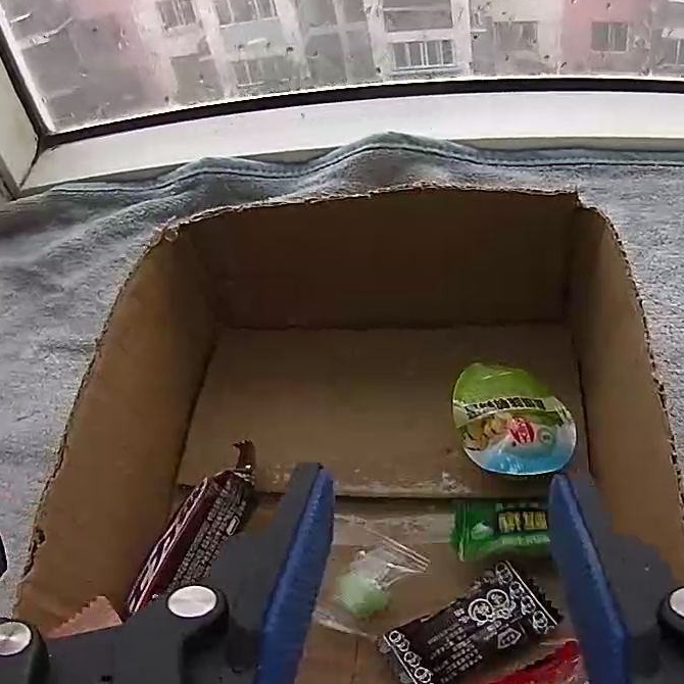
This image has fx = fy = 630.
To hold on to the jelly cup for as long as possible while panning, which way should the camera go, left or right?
right
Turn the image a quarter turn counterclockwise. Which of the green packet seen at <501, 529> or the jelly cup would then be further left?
the jelly cup
